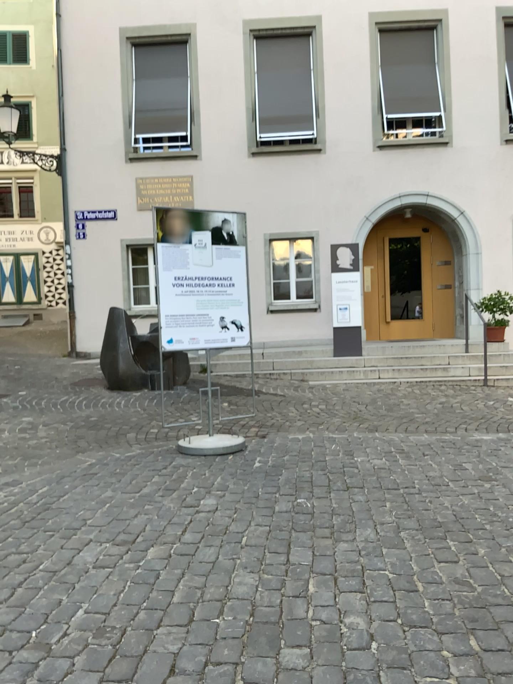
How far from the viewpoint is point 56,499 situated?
11.9 ft

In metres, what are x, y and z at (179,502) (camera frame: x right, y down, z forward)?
(-0.48, 1.05, 3.58)

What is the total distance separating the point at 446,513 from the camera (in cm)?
332

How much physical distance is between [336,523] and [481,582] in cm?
86

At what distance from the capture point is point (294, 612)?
2.30 m

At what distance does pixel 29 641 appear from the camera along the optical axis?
214cm

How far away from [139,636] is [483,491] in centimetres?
241

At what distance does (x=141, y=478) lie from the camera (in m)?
4.09

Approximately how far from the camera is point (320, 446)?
4871 millimetres

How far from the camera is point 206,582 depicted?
255 centimetres

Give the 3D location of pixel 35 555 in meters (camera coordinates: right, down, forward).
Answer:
(-1.09, 1.09, 2.84)

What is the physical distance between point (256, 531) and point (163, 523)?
540mm

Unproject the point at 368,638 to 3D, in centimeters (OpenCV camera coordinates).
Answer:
(42, 112, 211)

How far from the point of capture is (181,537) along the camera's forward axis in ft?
9.96

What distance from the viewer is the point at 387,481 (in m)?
3.94
